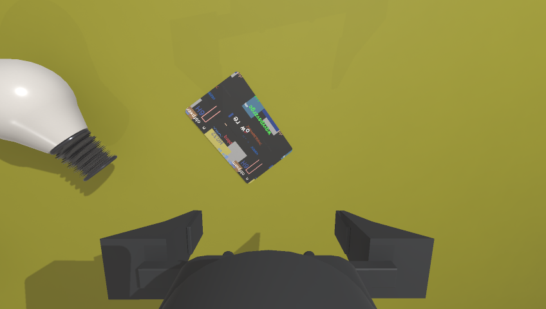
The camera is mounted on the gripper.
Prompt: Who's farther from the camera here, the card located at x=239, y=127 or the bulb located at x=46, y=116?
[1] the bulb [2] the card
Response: 2

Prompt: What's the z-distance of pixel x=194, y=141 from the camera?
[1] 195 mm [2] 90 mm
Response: 1

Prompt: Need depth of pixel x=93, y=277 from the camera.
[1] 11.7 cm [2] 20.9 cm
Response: 2

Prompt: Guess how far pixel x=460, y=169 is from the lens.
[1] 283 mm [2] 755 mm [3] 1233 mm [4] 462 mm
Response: 1

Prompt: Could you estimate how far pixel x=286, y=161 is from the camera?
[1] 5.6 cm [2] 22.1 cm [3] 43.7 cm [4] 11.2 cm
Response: 2

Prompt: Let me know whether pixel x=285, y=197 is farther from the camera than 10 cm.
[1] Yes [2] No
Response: 1

